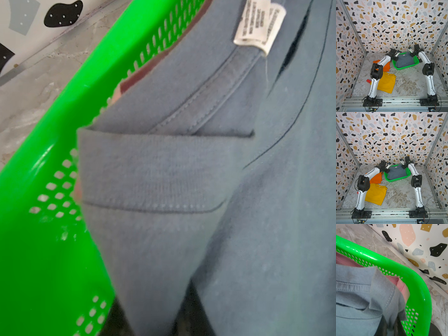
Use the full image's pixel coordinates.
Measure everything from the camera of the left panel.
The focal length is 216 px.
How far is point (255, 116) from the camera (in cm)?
9.8
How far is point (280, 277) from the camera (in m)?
0.116
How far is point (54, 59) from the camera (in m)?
0.229
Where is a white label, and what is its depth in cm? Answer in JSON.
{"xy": [259, 23], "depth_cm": 10.4}
